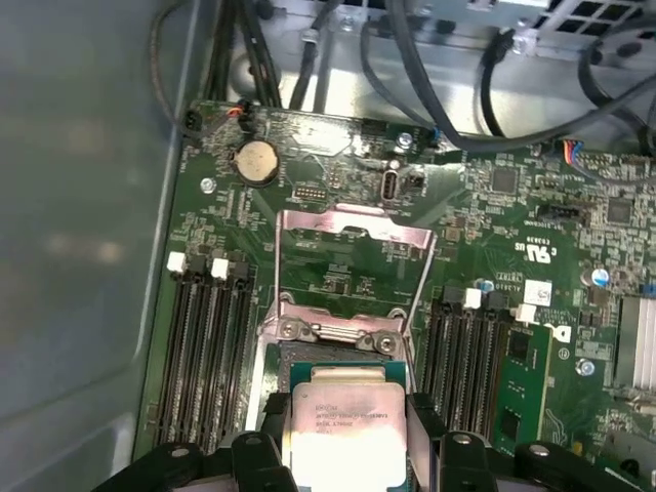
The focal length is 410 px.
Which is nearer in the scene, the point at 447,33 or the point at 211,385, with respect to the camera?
the point at 211,385

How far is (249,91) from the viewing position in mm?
222

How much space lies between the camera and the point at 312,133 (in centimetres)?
20.5

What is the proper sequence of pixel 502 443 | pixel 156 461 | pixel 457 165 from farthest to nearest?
1. pixel 457 165
2. pixel 502 443
3. pixel 156 461

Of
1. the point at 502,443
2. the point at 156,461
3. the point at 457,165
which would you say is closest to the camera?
the point at 156,461

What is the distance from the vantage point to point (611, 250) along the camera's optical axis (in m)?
0.198

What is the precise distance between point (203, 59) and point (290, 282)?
0.419 feet

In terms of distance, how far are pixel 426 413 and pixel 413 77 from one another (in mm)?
121

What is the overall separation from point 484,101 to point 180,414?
0.218 meters

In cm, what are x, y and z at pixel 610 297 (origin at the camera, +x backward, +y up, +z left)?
(-19.7, -2.3, -13.9)

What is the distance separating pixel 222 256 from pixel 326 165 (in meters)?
0.068

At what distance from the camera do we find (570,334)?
0.643 ft

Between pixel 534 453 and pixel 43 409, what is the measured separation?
148mm

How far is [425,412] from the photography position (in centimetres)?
13.5

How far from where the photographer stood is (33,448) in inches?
5.12

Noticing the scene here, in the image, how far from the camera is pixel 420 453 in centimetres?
12.7

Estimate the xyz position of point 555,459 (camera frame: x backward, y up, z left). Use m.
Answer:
(-0.101, -0.053, -0.058)

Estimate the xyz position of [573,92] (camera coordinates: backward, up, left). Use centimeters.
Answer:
(-21.7, 8.5, -13.4)

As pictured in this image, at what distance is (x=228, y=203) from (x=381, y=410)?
0.120 metres

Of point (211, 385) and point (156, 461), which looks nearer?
point (156, 461)

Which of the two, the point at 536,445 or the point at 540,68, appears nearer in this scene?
the point at 536,445

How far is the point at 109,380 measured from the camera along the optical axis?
0.170 meters

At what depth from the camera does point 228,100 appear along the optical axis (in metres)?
0.223
